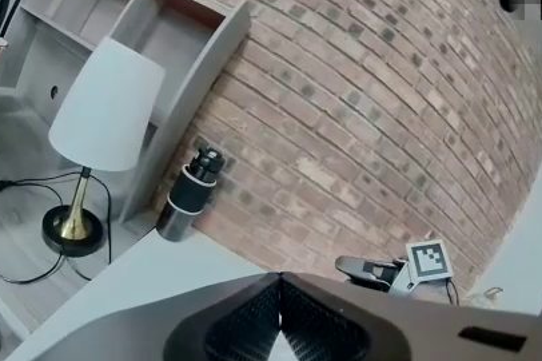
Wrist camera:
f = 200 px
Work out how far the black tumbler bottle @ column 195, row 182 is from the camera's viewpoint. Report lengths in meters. The estimated depth of the black tumbler bottle @ column 195, row 182 from the camera is 0.435 m.
